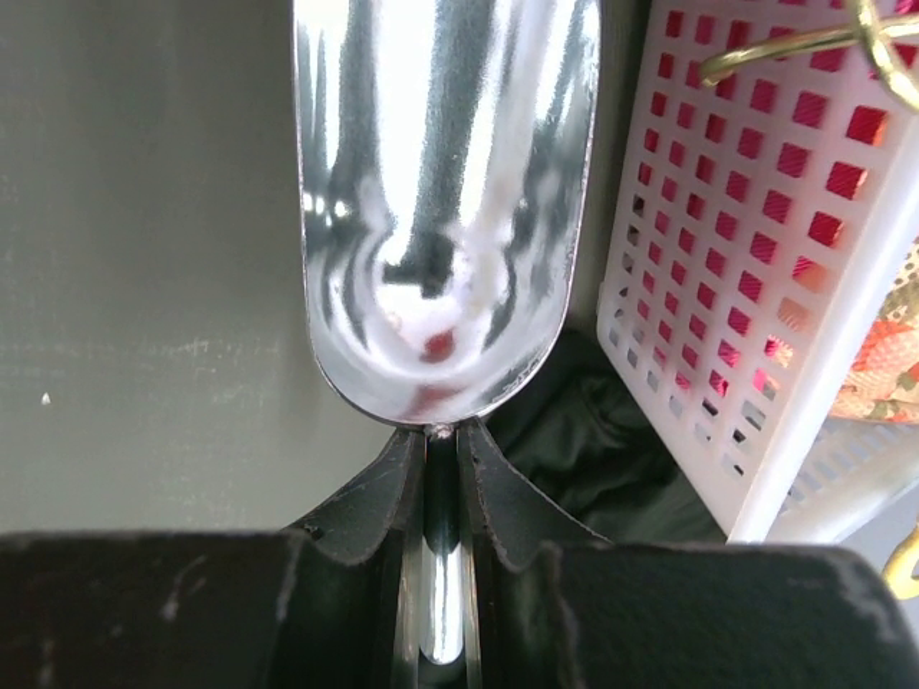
For alignment with the white basket seen at x=757, y=175, is a left correction of the hand required? True or false? -> False.
How far in front of the tool tip does the metal scoop seen at x=445, y=111 sit along the tool axis, ignoring sideways offset? [cm] Just the number. -> 1.9
Distance the end effector must still advance to draw level with the white basket seen at x=757, y=175? [cm] Just the number. -> 3.4
